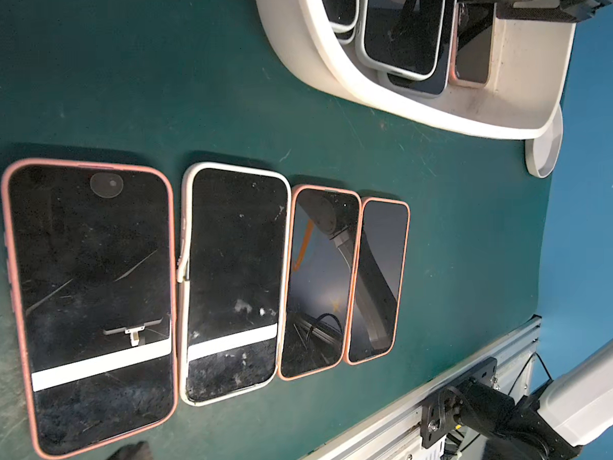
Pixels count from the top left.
If I'm looking through this camera, how far away is the surface at (419, 196)? Use cm.
Answer:
approximately 36.4 centimetres
If I drew a straight line from the surface at (0, 332) to the surface at (419, 196), how long would it be? Use cm.
Answer:
approximately 34.2 centimetres
Measure the straight-line distance from the surface at (467, 54) to the surface at (252, 369). Use cm.
Answer:
approximately 33.3 centimetres
depth from camera for the surface at (468, 24)
Use cm.
Answer:
approximately 32.4 centimetres
How far is the surface at (547, 166) from where the picture was taken? Use cm.
Answer:
approximately 54.6 centimetres
For the log: distance between the surface at (250, 274) and the surface at (547, 166)? Use cm.
Answer:
approximately 54.0 centimetres
How far away from the viewer does the surface at (252, 369) sit? Use cm.
Answer:
approximately 25.7 centimetres
